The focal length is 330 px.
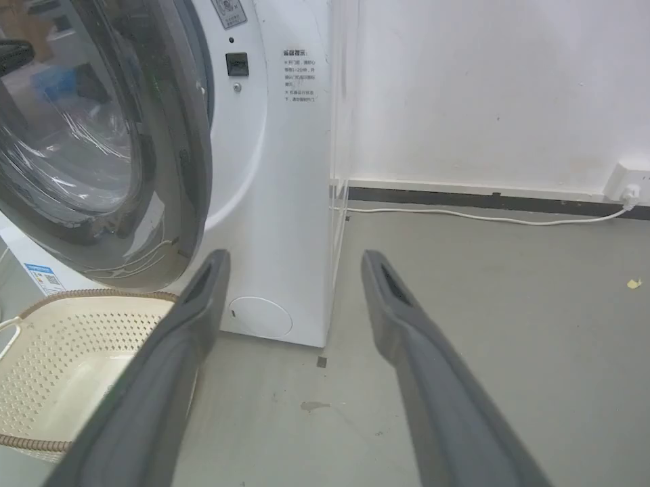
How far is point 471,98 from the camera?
793 mm

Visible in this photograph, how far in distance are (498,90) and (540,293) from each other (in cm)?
45.7

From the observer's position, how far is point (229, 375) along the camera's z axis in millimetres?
575

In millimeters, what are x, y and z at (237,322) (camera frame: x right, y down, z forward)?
(-157, 142, 580)

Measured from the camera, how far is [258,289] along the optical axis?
0.510 m

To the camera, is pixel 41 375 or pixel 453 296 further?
pixel 453 296

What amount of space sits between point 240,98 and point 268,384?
1.505 ft

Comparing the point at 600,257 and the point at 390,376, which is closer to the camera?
the point at 390,376

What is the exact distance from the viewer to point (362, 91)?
2.650 feet

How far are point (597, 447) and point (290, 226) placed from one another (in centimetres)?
55.1

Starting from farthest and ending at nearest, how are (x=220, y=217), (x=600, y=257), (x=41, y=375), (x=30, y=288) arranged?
(x=600, y=257) → (x=30, y=288) → (x=41, y=375) → (x=220, y=217)

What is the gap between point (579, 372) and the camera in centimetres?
59.8

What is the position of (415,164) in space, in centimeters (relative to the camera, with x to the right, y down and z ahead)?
(23.8, -21.2, 91.2)

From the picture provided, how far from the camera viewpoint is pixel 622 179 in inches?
33.83

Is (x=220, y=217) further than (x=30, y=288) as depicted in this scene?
No

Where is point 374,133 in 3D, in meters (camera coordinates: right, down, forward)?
(0.125, -0.284, 0.873)

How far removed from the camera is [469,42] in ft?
2.375

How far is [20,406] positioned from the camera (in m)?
0.451

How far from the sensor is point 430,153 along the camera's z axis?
0.886 m

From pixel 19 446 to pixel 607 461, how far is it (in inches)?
30.51

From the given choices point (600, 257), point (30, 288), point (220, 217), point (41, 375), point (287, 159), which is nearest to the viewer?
point (287, 159)

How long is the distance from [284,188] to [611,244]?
88.4cm

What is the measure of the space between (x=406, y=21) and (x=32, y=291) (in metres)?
1.054
